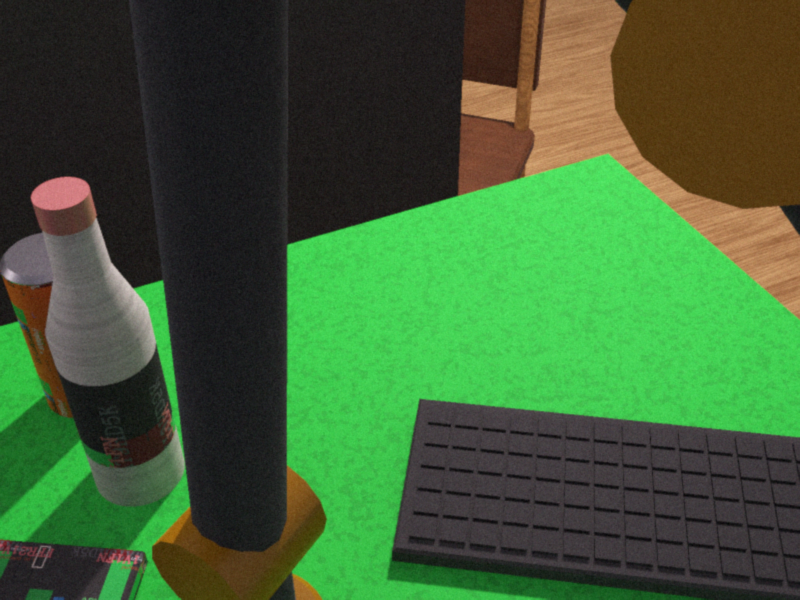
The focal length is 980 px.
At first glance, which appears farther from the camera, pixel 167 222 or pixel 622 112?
pixel 167 222

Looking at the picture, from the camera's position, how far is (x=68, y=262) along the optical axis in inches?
20.91

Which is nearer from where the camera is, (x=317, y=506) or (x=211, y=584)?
(x=211, y=584)

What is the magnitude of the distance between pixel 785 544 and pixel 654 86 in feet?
1.534

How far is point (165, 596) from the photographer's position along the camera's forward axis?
1.964 feet

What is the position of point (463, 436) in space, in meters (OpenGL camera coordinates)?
(0.043, -0.093, -0.670)

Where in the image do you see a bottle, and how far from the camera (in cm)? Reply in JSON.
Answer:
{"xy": [106, 354], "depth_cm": 56.0}

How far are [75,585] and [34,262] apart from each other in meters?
0.204

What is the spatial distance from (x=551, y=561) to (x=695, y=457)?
0.131 meters

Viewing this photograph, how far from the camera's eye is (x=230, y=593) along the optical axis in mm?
454

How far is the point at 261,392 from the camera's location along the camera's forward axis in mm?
385

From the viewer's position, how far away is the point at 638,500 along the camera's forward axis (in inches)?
24.76

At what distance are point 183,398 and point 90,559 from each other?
0.873 feet

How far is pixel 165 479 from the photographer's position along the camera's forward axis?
0.648 m

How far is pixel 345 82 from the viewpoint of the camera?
1.169 metres

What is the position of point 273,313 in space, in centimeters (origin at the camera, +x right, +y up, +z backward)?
(-4.7, -0.5, -36.1)

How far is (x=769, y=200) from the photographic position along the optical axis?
0.221 meters

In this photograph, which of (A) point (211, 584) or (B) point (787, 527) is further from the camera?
(B) point (787, 527)
